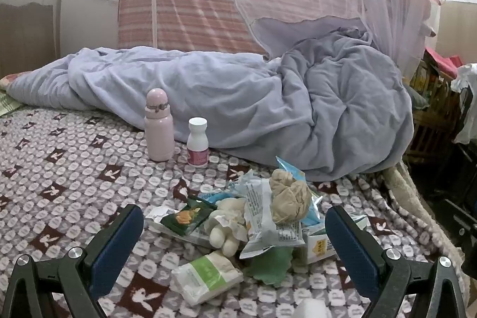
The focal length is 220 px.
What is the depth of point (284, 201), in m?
0.253
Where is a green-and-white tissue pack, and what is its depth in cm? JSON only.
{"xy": [207, 276], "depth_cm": 23.0}
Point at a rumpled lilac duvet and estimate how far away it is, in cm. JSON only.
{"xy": [272, 115], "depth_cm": 43.7}
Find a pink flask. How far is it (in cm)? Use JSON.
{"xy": [158, 126], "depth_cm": 45.0}
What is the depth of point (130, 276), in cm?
22.9
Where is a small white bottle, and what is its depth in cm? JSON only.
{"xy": [197, 144], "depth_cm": 46.6}
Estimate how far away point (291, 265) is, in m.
0.260
